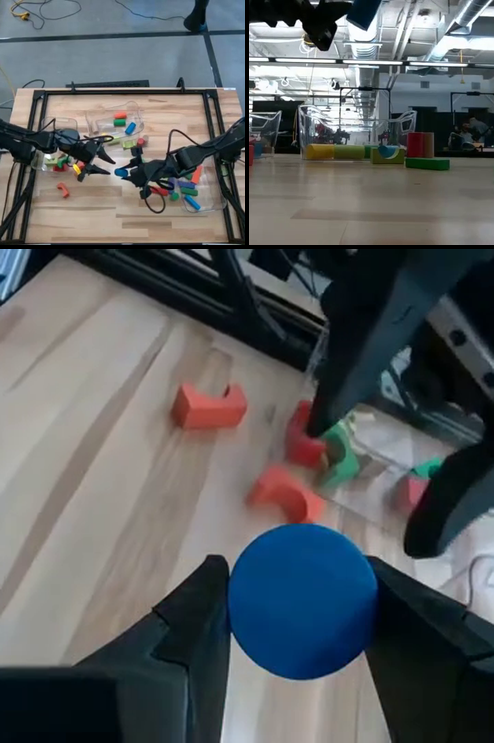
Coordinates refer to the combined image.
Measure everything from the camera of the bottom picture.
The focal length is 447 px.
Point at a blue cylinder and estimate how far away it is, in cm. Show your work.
Position in the image: (302, 598)
Endpoints: (302, 525), (302, 679)
Size in the image = 679 - 525 = 154 px
Actual size ≈ 3.0 cm
Distance = focal length · actual size / size in the image = 447 · 3.0 / 154 = 8.7 cm
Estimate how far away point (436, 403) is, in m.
0.193
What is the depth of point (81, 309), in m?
0.441
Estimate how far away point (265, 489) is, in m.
0.380
